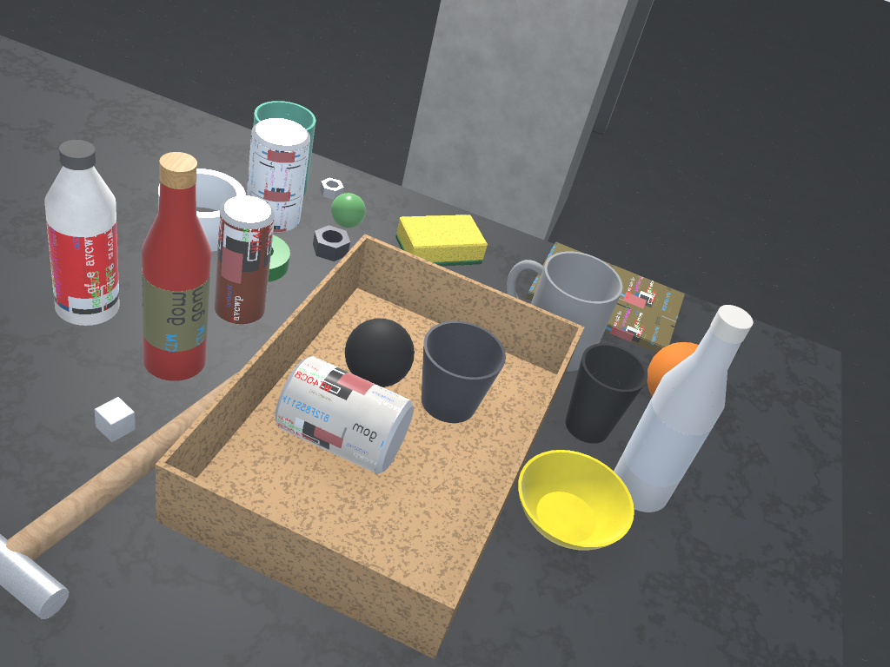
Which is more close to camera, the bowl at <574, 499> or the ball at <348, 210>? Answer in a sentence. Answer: It's the bowl.
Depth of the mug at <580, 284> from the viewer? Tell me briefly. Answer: Roughly 103.9 centimeters.
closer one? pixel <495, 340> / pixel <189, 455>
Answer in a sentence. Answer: Pixel <189, 455> sits closer.
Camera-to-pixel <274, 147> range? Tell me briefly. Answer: Somewhere near 100.9 centimeters.
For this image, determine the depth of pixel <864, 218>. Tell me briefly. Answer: 287.5 centimeters or so.
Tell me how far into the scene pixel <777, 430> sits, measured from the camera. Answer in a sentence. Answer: The depth is 101.8 centimeters.
